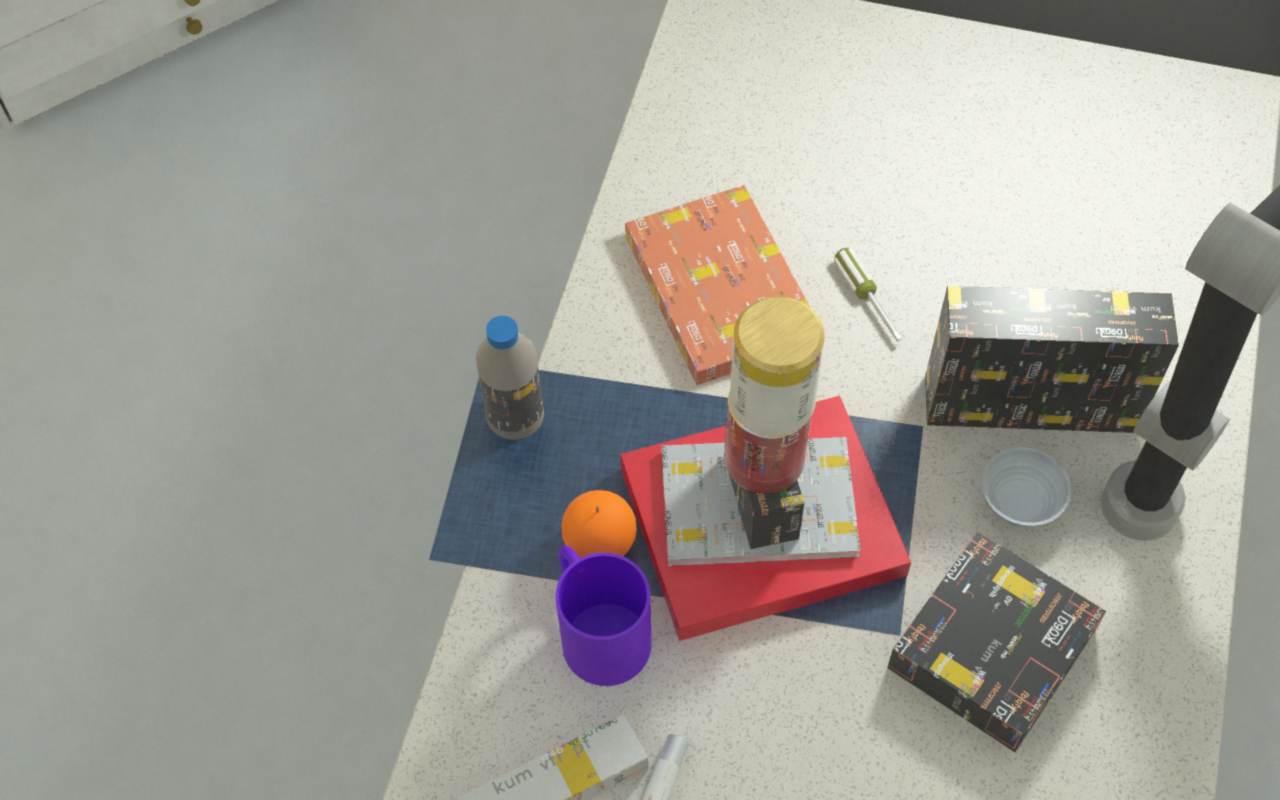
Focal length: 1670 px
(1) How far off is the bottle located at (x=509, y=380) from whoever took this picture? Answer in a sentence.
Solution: The camera is separated from the bottle located at (x=509, y=380) by 160cm.
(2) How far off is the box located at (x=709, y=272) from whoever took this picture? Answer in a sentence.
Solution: The camera is separated from the box located at (x=709, y=272) by 177cm.
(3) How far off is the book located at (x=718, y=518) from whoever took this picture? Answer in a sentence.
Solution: The camera is separated from the book located at (x=718, y=518) by 160cm.
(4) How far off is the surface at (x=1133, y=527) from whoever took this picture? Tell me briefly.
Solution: The camera is separated from the surface at (x=1133, y=527) by 160cm.
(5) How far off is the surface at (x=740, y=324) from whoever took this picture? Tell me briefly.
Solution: The camera is separated from the surface at (x=740, y=324) by 135cm.
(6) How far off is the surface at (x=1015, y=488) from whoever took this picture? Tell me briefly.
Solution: The camera is separated from the surface at (x=1015, y=488) by 165cm.
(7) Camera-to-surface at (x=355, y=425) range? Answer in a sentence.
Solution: The camera sees the surface at (x=355, y=425) at a depth of 249cm.
